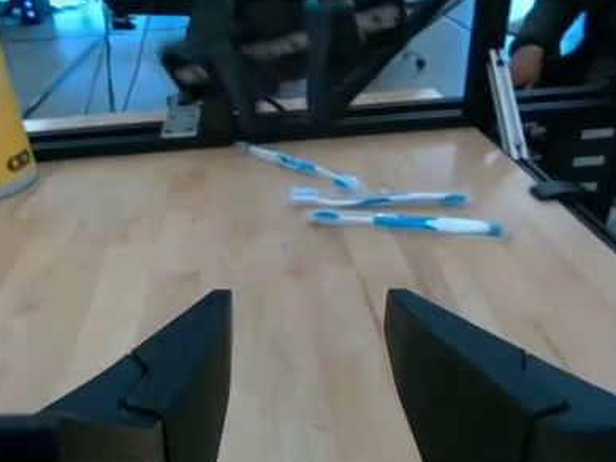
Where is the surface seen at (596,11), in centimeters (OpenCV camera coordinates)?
(67.6, -51.9, 125.7)

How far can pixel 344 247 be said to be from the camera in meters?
0.496

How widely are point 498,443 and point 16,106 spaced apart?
663 millimetres

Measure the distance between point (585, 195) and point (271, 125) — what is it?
1.262 ft

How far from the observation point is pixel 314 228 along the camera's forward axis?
1.718 ft

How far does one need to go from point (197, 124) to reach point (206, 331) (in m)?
0.661

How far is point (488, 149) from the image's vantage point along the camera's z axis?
0.671 m

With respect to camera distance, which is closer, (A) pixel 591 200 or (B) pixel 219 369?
(B) pixel 219 369

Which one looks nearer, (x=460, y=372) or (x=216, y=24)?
(x=460, y=372)

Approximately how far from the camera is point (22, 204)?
57.7cm

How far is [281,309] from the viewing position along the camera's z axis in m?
0.422

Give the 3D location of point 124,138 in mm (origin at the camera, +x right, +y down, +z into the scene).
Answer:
(-260, -131, 698)

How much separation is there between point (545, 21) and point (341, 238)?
1085 millimetres

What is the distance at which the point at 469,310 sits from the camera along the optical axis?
419mm

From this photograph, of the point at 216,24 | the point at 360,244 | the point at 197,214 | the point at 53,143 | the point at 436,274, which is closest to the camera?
the point at 216,24

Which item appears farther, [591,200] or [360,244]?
[591,200]

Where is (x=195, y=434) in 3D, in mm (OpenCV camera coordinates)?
(-16, 29, 74)

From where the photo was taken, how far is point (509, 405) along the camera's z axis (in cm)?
6.6

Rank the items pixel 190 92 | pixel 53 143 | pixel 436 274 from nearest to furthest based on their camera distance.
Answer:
pixel 190 92 < pixel 436 274 < pixel 53 143

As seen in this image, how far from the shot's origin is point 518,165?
2.082 ft

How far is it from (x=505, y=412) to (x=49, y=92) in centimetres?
378.0

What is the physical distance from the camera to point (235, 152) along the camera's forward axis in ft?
2.239

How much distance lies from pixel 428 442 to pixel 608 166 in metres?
0.830
